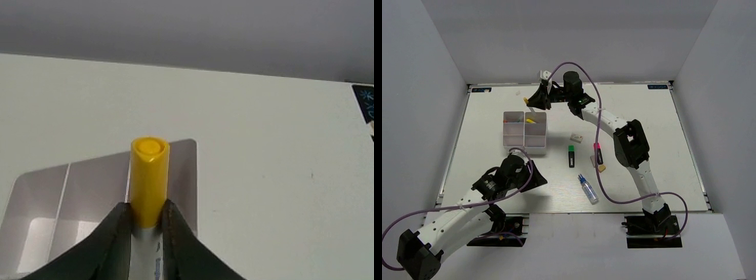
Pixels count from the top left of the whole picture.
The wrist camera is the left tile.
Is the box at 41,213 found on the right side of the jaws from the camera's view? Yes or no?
No.
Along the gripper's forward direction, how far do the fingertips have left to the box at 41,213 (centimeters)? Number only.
12.7
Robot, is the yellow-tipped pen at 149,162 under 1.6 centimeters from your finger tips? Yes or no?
No.
